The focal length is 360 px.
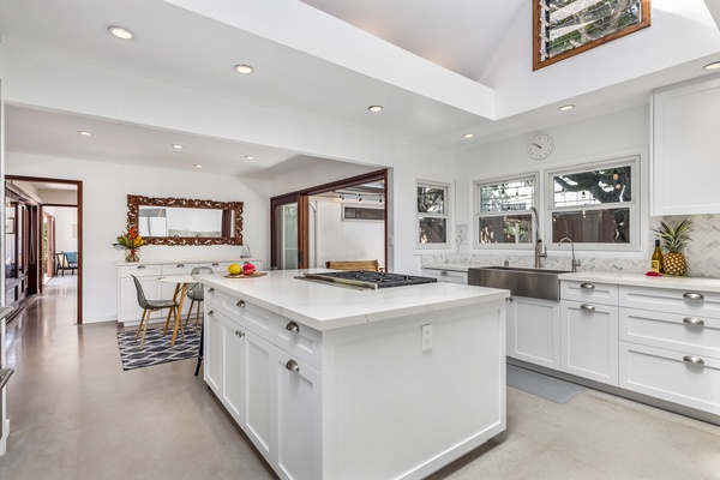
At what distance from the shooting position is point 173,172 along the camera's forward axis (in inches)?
232

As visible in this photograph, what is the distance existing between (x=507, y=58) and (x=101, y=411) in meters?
4.27

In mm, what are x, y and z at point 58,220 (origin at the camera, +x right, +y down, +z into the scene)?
(-10424, -684, 12469)

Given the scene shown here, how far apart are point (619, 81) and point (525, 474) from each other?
8.54ft

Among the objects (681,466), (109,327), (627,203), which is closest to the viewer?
(681,466)

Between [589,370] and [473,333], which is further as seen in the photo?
[589,370]

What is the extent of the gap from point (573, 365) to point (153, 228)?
5.89m

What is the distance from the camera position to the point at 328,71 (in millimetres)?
2383

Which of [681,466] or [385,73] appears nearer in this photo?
[681,466]

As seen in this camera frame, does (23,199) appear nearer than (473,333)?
No

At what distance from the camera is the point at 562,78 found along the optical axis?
285cm

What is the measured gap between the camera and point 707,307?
2299 millimetres

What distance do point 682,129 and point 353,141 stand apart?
8.69 ft

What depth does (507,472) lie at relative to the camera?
1.84 metres

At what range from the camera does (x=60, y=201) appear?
9.44 m

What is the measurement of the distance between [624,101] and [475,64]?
129 cm

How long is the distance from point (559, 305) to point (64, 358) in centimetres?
472

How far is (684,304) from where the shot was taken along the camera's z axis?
2.38m

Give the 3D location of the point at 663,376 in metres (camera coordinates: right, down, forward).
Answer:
(2.08, 0.93, 2.48)

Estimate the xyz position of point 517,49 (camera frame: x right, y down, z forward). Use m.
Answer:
(1.38, -1.66, 3.15)

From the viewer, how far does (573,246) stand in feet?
11.3

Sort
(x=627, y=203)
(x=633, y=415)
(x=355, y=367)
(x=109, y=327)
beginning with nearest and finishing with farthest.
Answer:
(x=355, y=367) < (x=633, y=415) < (x=627, y=203) < (x=109, y=327)

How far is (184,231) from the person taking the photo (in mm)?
6027
